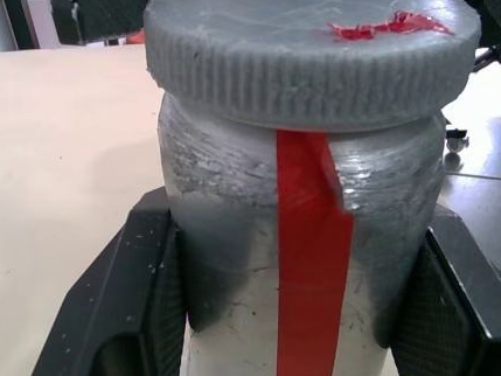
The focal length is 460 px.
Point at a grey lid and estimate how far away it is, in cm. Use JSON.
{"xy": [244, 46], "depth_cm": 5.4}
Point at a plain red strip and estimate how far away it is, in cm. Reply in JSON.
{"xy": [314, 229], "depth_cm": 6.0}
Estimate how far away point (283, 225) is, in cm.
6.1
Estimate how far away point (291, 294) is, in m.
0.066
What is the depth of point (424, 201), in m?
0.065
